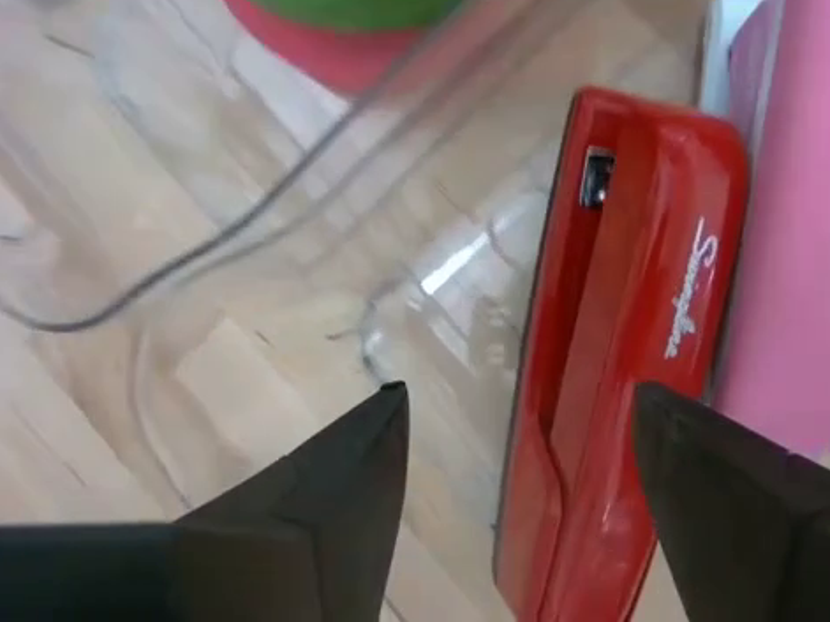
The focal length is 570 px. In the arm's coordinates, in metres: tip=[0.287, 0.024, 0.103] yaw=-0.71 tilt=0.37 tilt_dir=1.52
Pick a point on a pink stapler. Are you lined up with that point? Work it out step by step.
Pink stapler: pixel (820, 219)
Going straight down, the gripper lands at: (560, 351)
Offset right in the image ≈ 0.065 m
Offset up in the image ≈ 0.038 m
Image right, in the arm's axes = (cos(yaw), sin(yaw)) = (cos(-0.71), sin(-0.71)) = (0.758, -0.652)
Image up, in the arm's axes = (-sin(yaw), cos(yaw)) = (0.652, 0.758)
Move = offset right × image right + offset up × image up = 0.065 × (0.758, -0.652) + 0.038 × (0.652, 0.758) = (0.074, -0.014) m
New position = tip + move = (0.287, 0.024) + (0.074, -0.014) = (0.361, 0.010) m
Length of the move = √(0.074² + (-0.014)²) = 0.075 m
Lined up (within 0.02 m)? 0.075 ≥ 0.02, so no
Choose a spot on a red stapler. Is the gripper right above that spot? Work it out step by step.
Red stapler: pixel (617, 342)
Going straight down, the gripper lands at: (560, 351)
Offset right in the image ≈ 0.017 m
Offset up in the image ≈ 0.006 m
Image right, in the arm's axes = (cos(yaw), sin(yaw)) = (cos(-0.71), sin(-0.71)) = (0.758, -0.652)
Image up, in the arm's axes = (-sin(yaw), cos(yaw)) = (0.652, 0.758)
Move = offset right × image right + offset up × image up = 0.017 × (0.758, -0.652) + 0.006 × (0.652, 0.758) = (0.017, -0.007) m
New position = tip + move = (0.287, 0.024) + (0.017, -0.007) = (0.304, 0.017) m
Length of the move = √(0.017² + (-0.007)²) = 0.018 m
Lined up (within 0.02 m)? 0.018 < 0.02, so yes
